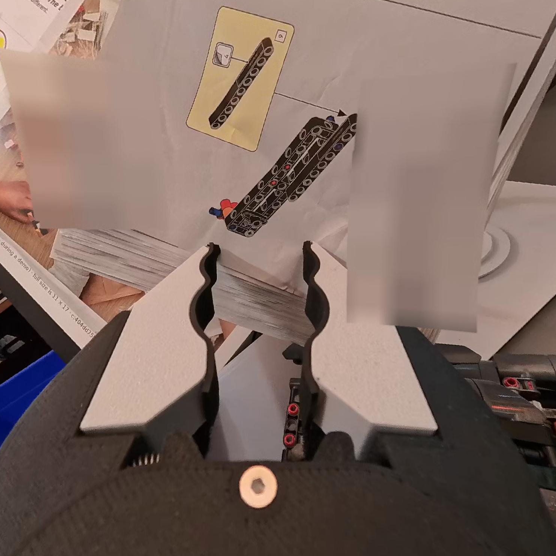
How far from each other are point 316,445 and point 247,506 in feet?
0.407

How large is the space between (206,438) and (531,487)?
28.0cm

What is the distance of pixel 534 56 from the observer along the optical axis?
122 mm

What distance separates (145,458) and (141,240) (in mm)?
109

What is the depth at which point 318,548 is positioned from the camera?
4.3 centimetres

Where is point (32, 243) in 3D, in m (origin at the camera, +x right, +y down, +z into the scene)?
(-0.135, -0.019, 0.155)

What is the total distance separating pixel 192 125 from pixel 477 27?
0.123 meters

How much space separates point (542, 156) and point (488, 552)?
0.433 meters

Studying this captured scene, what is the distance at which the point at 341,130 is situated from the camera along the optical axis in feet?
0.435

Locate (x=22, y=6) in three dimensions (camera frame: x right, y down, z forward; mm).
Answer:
(-161, -169, 178)

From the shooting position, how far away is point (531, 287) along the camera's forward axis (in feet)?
0.817

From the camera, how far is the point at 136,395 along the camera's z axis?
66 millimetres

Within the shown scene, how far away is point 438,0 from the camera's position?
12.3 centimetres

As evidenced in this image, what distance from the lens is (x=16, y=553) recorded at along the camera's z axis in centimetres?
4.2

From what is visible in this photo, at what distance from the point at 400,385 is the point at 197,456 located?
0.047 meters

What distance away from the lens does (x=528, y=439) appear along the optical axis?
0.135m

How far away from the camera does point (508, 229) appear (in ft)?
0.974

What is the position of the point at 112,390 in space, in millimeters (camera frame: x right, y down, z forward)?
(-38, 26, 67)
